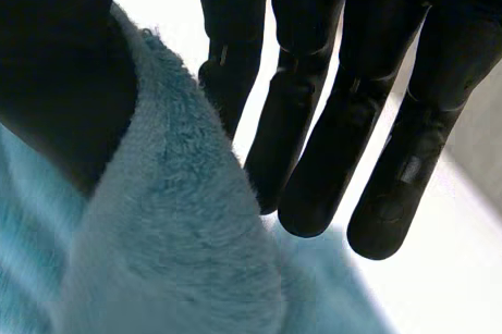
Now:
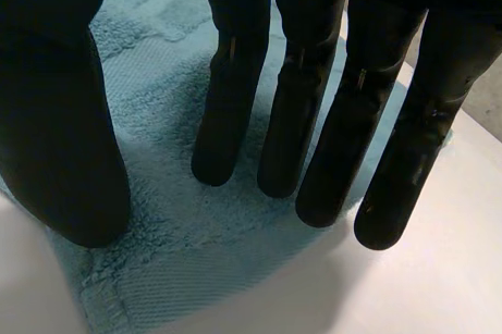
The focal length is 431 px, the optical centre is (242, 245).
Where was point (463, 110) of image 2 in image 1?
out of view
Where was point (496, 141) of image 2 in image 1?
out of view
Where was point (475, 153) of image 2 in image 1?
out of view
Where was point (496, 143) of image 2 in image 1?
out of view
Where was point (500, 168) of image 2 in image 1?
out of view
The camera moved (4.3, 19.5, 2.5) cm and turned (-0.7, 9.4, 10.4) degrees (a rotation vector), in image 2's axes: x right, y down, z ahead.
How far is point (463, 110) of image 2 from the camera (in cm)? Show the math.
In image 1: out of view, so can't triangulate
Depth ≈ 59.0 cm
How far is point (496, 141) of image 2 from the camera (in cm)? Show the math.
In image 1: out of view, so can't triangulate
Depth ≈ 55.2 cm
